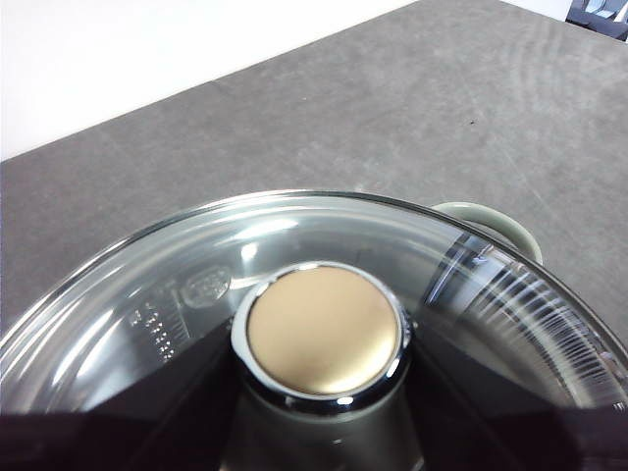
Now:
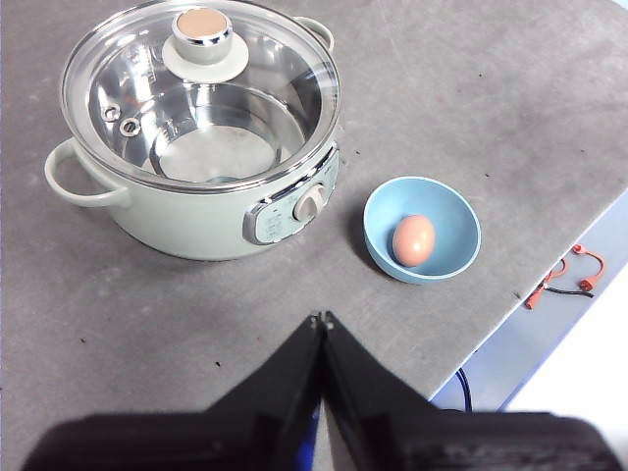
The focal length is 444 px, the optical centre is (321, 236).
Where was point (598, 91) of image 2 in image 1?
out of view
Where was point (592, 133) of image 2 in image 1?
out of view
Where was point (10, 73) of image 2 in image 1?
out of view
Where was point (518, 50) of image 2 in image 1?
out of view
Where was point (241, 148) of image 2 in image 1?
hidden
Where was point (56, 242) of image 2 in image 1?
out of view
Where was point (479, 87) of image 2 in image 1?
out of view
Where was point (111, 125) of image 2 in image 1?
out of view
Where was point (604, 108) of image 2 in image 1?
out of view
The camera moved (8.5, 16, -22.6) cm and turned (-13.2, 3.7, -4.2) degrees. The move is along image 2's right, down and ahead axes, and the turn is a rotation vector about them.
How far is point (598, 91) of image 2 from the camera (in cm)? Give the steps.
In image 1: out of view, so can't triangulate
Depth by eye ≈ 64.8 cm
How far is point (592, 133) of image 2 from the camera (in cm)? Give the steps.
In image 1: out of view, so can't triangulate
Depth by eye ≈ 60.3 cm
